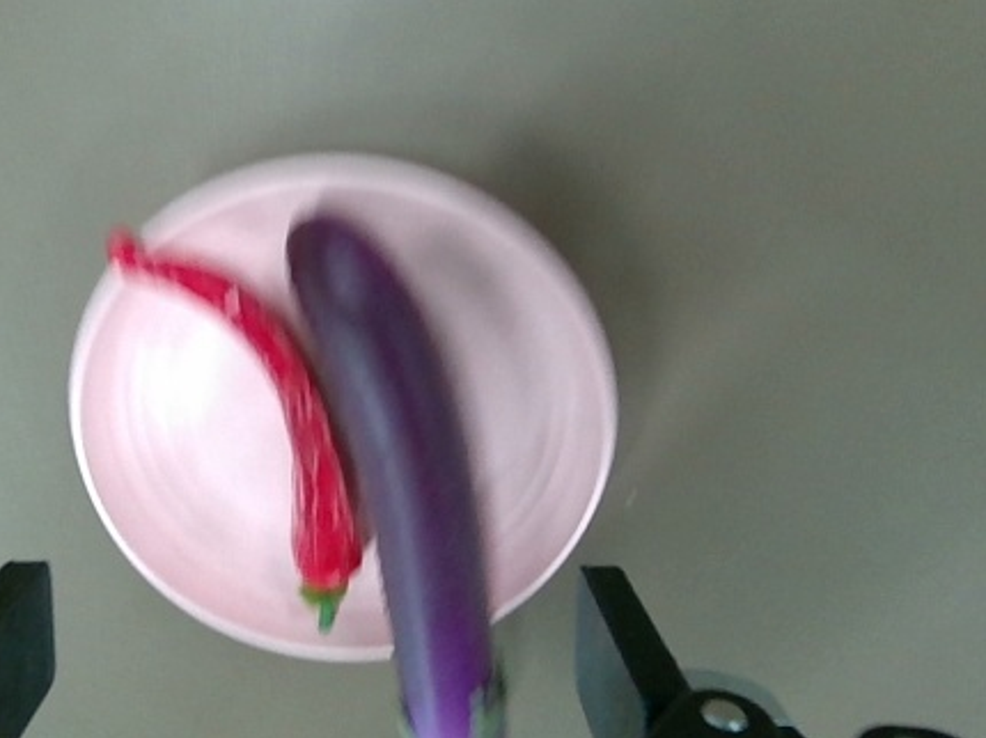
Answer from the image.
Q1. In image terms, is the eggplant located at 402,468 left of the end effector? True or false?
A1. False

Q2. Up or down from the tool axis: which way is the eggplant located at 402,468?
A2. It's down.

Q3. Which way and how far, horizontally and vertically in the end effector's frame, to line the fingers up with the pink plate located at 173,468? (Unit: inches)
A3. Shift 2.7 inches left and 1.6 inches down.

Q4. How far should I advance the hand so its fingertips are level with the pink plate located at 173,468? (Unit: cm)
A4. Close to 18.4 centimeters.

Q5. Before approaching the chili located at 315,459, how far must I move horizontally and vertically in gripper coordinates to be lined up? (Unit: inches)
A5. It's 0.4 inches left and 1.1 inches down.

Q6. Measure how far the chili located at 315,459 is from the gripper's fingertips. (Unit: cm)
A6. About 15.8 centimeters from the chili located at 315,459.

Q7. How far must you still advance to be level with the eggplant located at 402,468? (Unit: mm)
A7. 145 millimeters.

